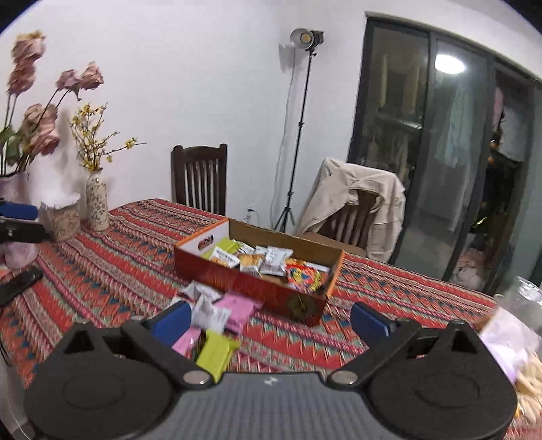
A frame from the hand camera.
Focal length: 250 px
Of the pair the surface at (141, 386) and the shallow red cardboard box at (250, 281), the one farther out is the shallow red cardboard box at (250, 281).
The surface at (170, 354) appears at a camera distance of 0.065 m.
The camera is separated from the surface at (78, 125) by 0.525 m.
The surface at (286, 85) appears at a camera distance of 1.674 m.
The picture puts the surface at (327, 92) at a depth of 1.654 m.
